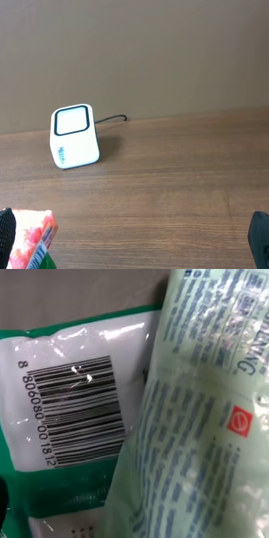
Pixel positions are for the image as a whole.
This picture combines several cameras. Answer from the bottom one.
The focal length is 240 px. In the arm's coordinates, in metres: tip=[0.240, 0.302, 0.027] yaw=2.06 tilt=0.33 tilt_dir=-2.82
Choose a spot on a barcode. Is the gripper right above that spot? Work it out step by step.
Barcode: pixel (76, 411)
Going straight down, the gripper lands at: (127, 459)
Gap right in the image ~ -0.027 m
Gap up in the image ~ 0.027 m
Image right, in the arm's axes = (cos(yaw), sin(yaw)) = (cos(2.06), sin(2.06)) = (-0.470, 0.883)
Image up, in the arm's axes = (-sin(yaw), cos(yaw)) = (-0.883, -0.470)
Move = gap right * image right + gap up * image up = -0.027 * (-0.470, 0.883) + 0.027 * (-0.883, -0.470) = (-0.011, -0.037) m
Goal = tip + move = (0.240, 0.302) + (-0.011, -0.037) = (0.229, 0.265) m
Length of the move = sqrt((-0.011)**2 + (-0.037)**2) = 0.039 m
Lined up (within 0.02 m)? 0.039 >= 0.02, so no
